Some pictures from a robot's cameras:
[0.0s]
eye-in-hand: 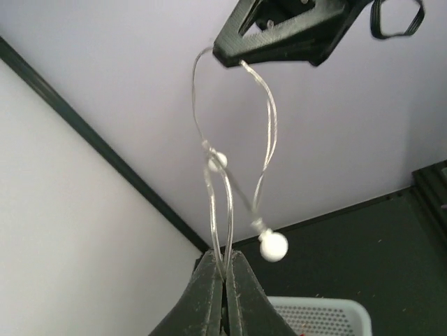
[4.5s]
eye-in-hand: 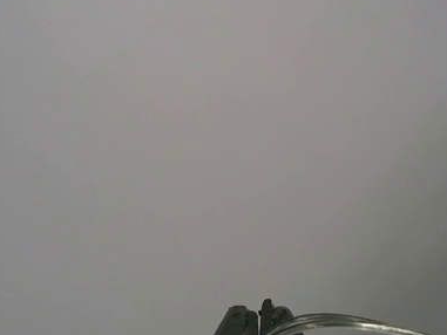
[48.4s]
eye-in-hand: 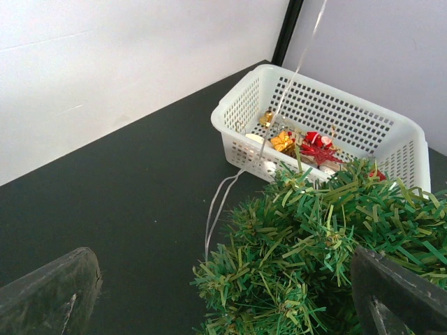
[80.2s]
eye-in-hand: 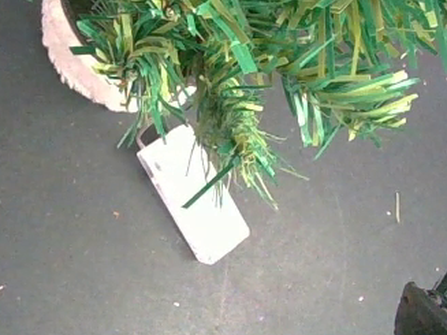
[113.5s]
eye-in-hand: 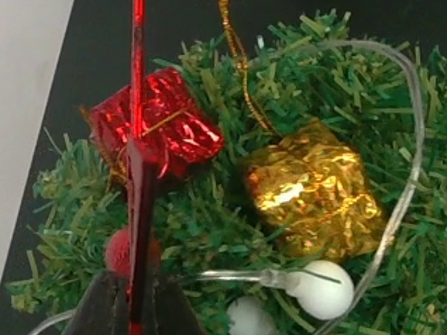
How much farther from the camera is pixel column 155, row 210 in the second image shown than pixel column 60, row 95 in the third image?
0.103 metres
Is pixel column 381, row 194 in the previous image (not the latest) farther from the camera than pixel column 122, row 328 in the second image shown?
no
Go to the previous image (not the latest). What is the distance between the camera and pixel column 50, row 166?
0.286 metres
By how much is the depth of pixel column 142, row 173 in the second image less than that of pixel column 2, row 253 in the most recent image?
0.122 metres
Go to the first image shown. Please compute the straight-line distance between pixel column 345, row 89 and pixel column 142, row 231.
0.682 metres
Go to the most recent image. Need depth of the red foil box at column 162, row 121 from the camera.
0.173 metres
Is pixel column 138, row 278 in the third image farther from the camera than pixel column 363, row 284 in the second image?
no
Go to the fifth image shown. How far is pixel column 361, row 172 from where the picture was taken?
0.171 metres
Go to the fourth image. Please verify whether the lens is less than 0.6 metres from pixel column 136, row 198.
yes
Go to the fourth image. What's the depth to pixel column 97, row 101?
0.298 metres
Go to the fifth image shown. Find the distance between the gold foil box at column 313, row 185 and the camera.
0.168 metres
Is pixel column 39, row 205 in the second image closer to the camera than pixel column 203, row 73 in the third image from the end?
yes
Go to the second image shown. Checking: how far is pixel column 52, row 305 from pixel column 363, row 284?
0.360 metres
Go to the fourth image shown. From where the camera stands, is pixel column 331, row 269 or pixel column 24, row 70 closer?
pixel column 24, row 70
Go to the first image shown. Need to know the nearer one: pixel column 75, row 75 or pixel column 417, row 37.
pixel column 417, row 37
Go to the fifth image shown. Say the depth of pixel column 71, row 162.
0.217 metres
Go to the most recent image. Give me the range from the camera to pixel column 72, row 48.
0.632 metres
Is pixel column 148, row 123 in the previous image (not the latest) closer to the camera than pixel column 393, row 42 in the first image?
yes
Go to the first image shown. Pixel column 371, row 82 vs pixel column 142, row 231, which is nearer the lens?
pixel column 371, row 82
